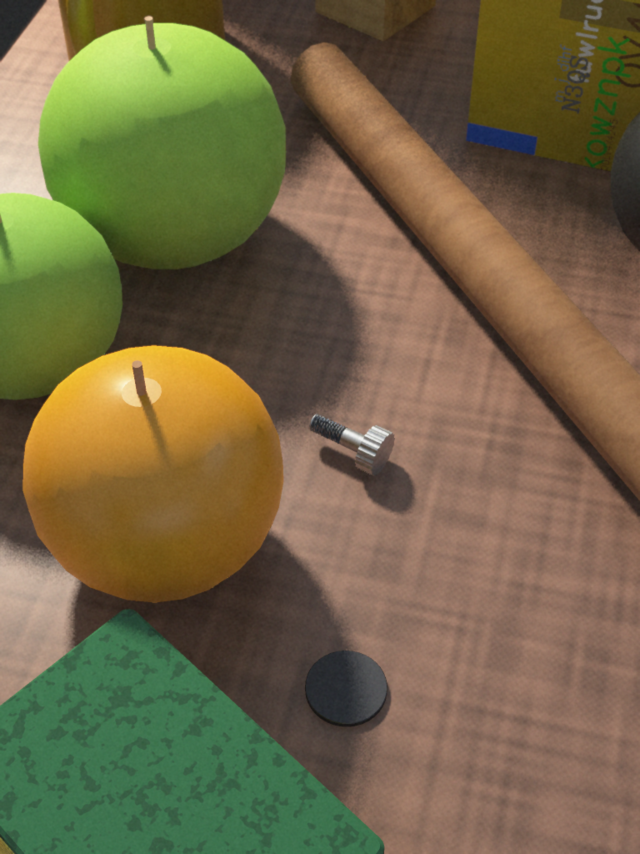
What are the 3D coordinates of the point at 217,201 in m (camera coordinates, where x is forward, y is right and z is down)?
(0.392, -0.033, -0.072)

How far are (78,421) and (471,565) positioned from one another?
121mm

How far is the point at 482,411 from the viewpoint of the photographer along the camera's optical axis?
39.2 centimetres

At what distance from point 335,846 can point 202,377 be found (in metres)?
0.121

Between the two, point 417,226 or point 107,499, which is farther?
point 417,226

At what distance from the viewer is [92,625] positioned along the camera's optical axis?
0.339 meters

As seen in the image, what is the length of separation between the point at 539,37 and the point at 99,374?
226mm

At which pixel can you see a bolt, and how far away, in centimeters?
(364, 446), 36.6 centimeters

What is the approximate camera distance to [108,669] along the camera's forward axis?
292mm

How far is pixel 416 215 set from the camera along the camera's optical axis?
430 mm

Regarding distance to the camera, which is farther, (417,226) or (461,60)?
(461,60)

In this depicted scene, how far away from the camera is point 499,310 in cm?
39.7

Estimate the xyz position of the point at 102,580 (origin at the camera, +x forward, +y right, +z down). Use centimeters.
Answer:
(31.4, -5.6, 4.0)

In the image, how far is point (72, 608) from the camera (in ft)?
1.126

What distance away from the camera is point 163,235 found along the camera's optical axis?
395 mm

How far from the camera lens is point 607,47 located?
0.437m

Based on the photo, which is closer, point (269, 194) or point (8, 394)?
point (8, 394)

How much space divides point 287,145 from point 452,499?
18.6cm
